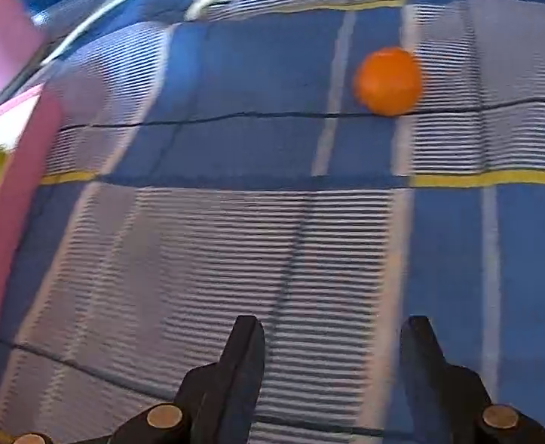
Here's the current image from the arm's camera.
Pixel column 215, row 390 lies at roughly 9 cm from the camera.
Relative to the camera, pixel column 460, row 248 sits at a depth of 17 cm.
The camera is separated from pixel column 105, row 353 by 19 cm.
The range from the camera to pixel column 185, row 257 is 21 cm.
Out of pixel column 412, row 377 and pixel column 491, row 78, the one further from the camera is pixel column 491, row 78.
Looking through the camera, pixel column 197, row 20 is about 32 cm away.
